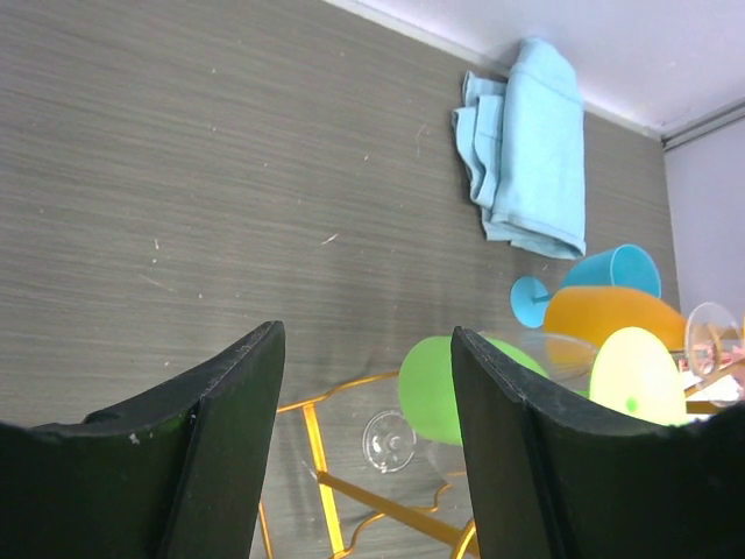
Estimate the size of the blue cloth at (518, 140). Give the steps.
True size ≈ 27.2 cm
Opposite edges: (516, 63), (522, 247)
Size in the image = √((522 − 516)² + (247 − 63)²) = 184 px
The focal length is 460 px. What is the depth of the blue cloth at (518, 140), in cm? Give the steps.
Depth = focal length × true size / size in the image = 460 × 27.2 / 184 = 68.0 cm
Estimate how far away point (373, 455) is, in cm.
51.2
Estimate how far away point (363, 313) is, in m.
0.54
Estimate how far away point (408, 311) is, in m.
0.57
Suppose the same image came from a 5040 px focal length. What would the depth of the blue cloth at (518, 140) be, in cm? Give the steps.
Depth = focal length × true size / size in the image = 5040 × 27.2 / 184 = 745.0 cm
